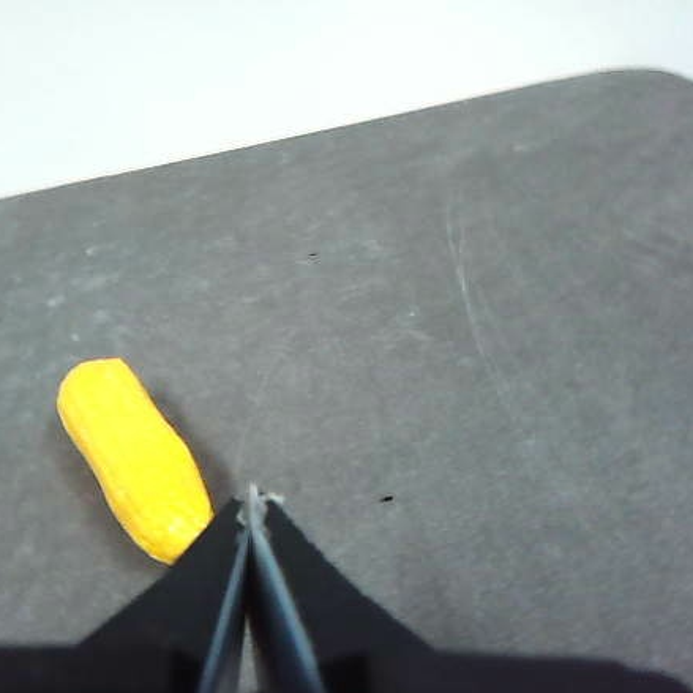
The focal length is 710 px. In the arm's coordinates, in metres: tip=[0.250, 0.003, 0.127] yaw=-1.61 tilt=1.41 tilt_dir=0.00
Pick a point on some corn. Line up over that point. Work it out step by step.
Corn: at (131, 455)
Where the gripper would land: below the picture
Gap right in the picture ≈ -0.065 m
Gap up in the picture ≈ 0.129 m
Picture right, in the arm's axes = (cos(yaw), sin(yaw)) = (cos(-1.61), sin(-1.61)) = (-0.039, -0.999)
Picture up, in the arm's axes = (-sin(yaw), cos(yaw)) = (0.999, -0.039)
Move = gap right × picture right + gap up × picture up = -0.065 × (-0.039, -0.999) + 0.129 × (0.999, -0.039) = (0.131, 0.060) m
Target = tip + move = (0.250, 0.003) + (0.131, 0.060) = (0.381, 0.063) m
Distance to move = √(0.131² + 0.060²) = 0.144 m
Lined up before moving (within 0.02 m)? 0.144 ≥ 0.02, so no
